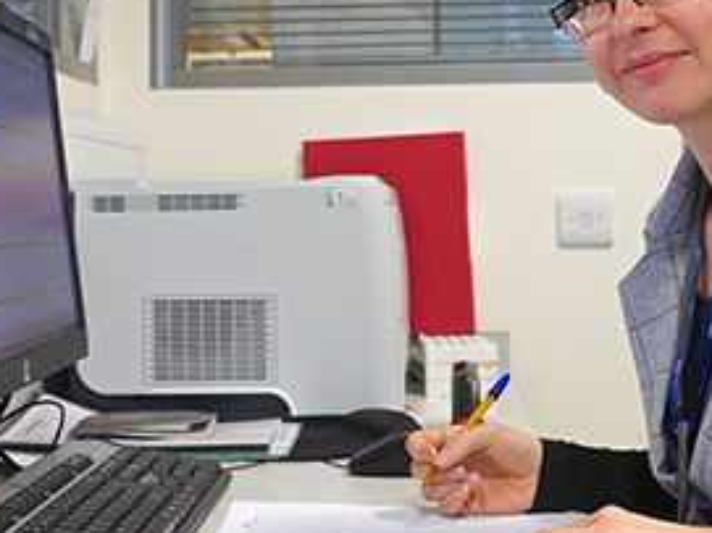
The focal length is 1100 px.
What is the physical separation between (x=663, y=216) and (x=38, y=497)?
2.23ft

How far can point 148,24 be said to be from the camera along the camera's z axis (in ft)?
7.56

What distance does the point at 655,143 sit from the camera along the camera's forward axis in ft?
7.15

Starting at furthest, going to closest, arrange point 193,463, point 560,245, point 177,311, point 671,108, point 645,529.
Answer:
point 560,245 > point 177,311 > point 193,463 > point 671,108 > point 645,529

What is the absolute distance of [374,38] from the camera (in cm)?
233

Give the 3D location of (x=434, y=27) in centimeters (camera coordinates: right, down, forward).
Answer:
(17, -51, 233)

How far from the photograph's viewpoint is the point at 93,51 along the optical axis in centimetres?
221

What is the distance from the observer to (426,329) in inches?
86.1

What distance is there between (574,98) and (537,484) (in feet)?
4.05

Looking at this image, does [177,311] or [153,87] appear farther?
[153,87]

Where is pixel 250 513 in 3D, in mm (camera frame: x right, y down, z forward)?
(-102, 243, 1110)

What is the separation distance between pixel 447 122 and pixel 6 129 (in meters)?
1.23

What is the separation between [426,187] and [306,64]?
0.40 m

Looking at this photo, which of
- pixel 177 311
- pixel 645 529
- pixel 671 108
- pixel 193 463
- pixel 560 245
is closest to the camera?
pixel 645 529

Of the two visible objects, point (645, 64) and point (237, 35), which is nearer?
point (645, 64)

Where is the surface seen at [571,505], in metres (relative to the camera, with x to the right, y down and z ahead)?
(0.22, 0.25, 1.14)

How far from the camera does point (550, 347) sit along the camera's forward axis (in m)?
2.21

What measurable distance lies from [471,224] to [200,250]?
0.76m

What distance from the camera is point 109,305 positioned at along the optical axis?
1.63m

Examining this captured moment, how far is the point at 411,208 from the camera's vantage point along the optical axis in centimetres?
218

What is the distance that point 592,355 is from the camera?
7.23 ft

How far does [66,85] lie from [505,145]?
2.82 ft

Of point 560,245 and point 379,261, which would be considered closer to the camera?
point 379,261
